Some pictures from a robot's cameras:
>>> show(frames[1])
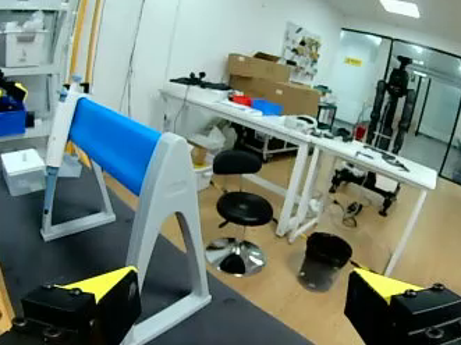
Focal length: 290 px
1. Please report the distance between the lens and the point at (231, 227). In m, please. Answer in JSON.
{"result_m": 2.06}
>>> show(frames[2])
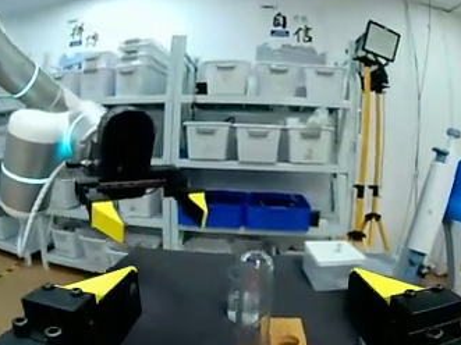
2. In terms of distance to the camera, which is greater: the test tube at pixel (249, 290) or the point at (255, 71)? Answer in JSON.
{"result": "point at (255, 71)"}
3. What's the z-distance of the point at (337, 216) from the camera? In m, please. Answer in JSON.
{"result_m": 2.19}
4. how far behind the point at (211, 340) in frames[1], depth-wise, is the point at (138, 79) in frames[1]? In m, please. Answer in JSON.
{"result_m": 2.32}
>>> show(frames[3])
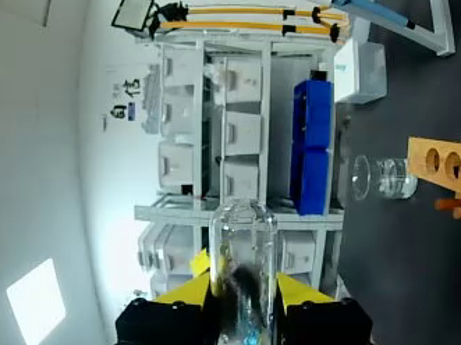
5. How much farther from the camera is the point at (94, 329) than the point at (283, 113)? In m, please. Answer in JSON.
{"result_m": 0.38}
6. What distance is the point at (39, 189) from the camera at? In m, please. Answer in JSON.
{"result_m": 1.98}
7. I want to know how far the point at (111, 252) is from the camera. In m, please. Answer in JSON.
{"result_m": 2.66}
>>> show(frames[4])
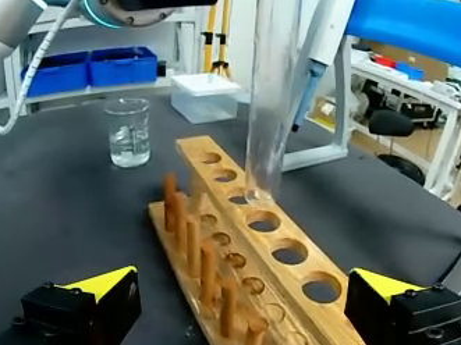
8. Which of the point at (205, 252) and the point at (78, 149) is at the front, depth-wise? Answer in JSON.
{"result": "point at (205, 252)"}
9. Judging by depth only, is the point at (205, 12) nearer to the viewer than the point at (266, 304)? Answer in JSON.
{"result": false}
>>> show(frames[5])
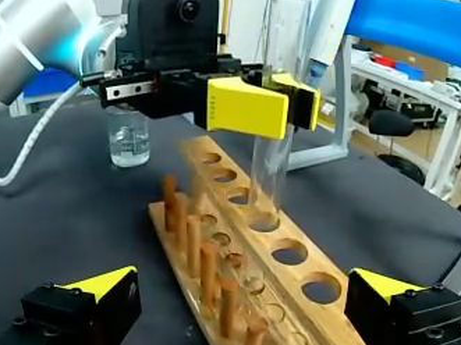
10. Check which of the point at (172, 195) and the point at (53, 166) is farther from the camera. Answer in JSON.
{"result": "point at (53, 166)"}
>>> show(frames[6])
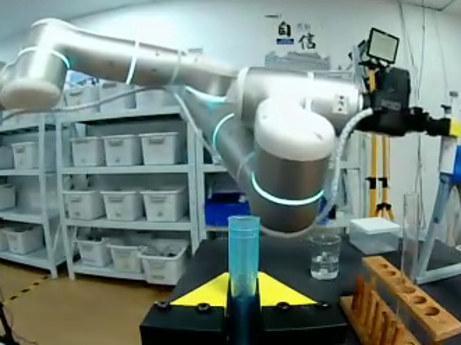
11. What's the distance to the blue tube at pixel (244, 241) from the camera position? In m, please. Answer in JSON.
{"result_m": 0.10}
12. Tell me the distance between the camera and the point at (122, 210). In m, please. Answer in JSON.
{"result_m": 2.11}
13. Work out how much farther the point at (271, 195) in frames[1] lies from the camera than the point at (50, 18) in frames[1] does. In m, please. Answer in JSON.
{"result_m": 0.97}
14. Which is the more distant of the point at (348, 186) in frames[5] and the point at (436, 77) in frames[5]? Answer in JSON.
{"result": "point at (436, 77) in frames[5]"}
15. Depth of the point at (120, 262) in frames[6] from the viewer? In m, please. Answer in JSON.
{"result_m": 2.11}
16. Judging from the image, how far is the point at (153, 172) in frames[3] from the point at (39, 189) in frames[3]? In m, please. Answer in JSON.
{"result_m": 1.00}
